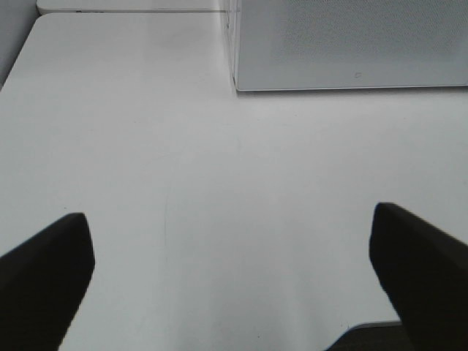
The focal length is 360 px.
Distance from the claw tips to the microwave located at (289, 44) is estimated at 39.9 cm.
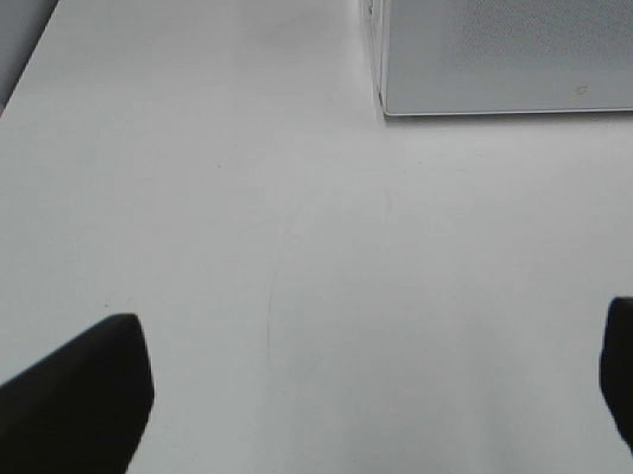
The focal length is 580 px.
Distance from the claw tips to the microwave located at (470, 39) is estimated at 39.9 cm.
